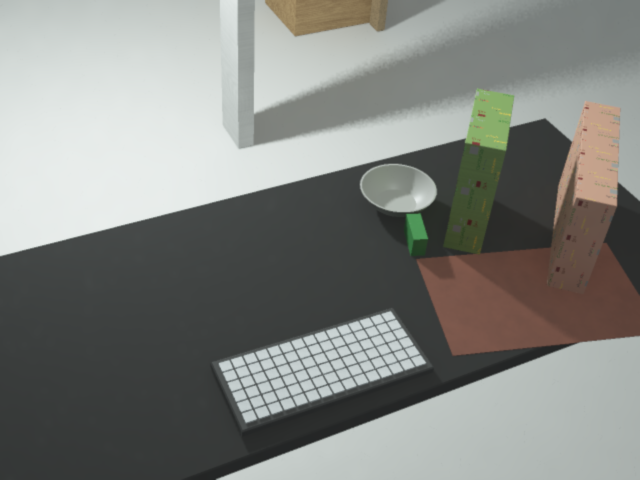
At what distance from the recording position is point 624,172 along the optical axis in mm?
2830

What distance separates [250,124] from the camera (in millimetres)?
2755

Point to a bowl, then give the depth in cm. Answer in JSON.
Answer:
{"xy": [398, 189], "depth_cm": 157.8}

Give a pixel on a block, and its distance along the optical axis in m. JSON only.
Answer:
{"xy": [415, 234], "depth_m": 1.437}

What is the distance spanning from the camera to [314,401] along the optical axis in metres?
1.199

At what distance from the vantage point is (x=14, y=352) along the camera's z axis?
49.19 inches

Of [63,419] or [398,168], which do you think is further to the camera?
[398,168]

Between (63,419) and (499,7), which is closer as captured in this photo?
(63,419)

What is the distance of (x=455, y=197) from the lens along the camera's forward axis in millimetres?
1398

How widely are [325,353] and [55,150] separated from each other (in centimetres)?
176.4

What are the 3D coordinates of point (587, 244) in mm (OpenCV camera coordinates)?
(419, 7, 1340)

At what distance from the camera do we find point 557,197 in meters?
1.588

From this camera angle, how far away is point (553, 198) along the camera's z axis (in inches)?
62.71

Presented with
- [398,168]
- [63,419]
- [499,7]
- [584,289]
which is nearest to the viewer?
[63,419]

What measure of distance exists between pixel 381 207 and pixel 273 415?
460 mm

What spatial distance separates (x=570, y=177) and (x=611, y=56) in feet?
7.173

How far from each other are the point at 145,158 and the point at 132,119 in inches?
8.90

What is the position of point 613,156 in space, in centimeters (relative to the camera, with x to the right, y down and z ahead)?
(47.1, -13.4, 137.4)

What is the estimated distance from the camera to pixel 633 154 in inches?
114.54
